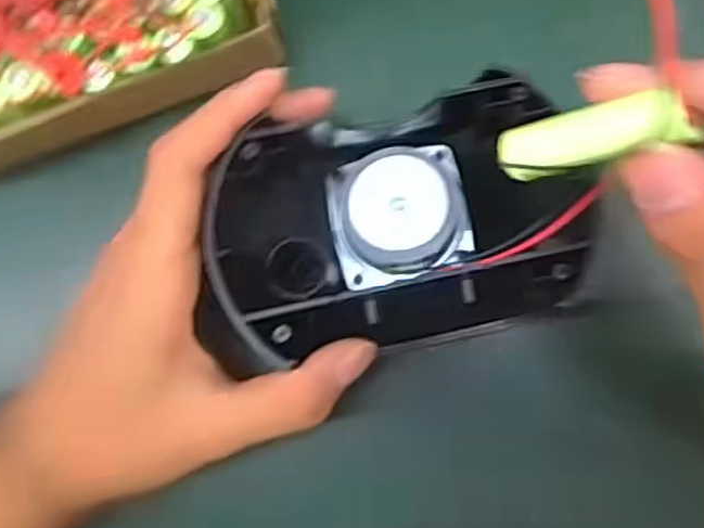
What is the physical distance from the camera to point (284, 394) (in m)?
0.26

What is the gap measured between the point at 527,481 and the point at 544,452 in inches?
0.60

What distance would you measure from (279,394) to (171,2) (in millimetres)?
151

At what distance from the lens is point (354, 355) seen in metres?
0.27

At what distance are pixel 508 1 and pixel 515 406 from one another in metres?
0.27

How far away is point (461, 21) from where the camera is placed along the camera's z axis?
47.9 cm

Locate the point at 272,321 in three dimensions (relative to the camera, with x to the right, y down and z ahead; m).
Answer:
(-0.026, 0.019, 0.258)

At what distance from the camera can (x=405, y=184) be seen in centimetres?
27.6

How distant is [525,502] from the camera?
342 millimetres

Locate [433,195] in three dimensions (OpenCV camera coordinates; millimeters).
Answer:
(30, -25, 275)

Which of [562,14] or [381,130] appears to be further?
[562,14]

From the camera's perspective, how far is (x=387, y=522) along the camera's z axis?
344 mm

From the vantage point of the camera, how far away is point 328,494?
34.2cm

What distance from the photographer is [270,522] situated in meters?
0.34

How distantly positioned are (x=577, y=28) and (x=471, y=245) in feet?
0.83

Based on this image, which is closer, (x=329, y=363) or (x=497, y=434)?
(x=329, y=363)

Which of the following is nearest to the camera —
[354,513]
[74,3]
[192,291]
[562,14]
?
[192,291]

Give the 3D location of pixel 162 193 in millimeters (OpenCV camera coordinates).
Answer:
(-61, -23, 251)

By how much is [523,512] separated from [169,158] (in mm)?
220

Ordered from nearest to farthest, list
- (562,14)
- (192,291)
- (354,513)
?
(192,291), (354,513), (562,14)

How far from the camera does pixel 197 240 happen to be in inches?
10.26

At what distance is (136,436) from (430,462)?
0.14 meters

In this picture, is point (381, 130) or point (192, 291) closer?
point (192, 291)
